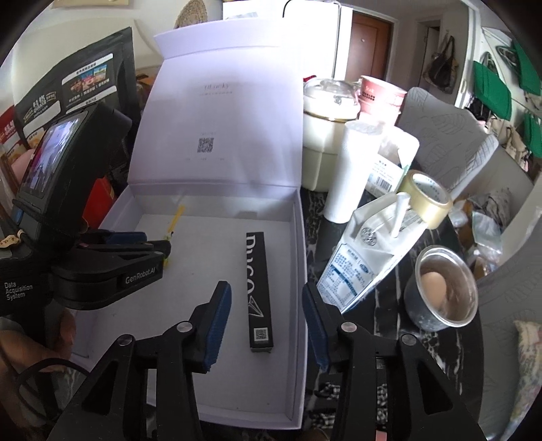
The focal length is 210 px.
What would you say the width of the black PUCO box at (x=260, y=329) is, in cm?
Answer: 1.8 cm.
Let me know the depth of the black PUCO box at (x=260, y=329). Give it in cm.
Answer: 15.4 cm.
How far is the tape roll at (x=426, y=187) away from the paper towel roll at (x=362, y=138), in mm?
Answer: 224 mm.
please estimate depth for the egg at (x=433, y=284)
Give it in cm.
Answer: 17.0 cm.
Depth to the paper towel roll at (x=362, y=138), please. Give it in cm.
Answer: 18.0 cm.
